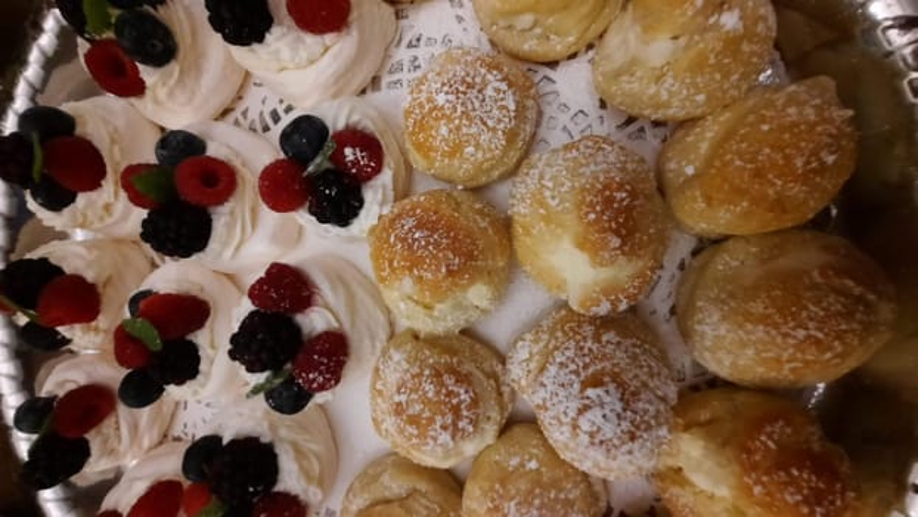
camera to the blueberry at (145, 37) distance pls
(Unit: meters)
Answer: About 0.260 m.
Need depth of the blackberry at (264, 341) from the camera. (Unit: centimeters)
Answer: About 23.9 cm.
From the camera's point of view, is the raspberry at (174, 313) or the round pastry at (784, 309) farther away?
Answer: The raspberry.
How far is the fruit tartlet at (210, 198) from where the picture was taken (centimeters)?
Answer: About 26.2 cm.
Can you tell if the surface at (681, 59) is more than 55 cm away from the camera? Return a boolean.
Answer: False
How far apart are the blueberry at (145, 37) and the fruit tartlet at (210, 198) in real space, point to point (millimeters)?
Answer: About 54 mm.
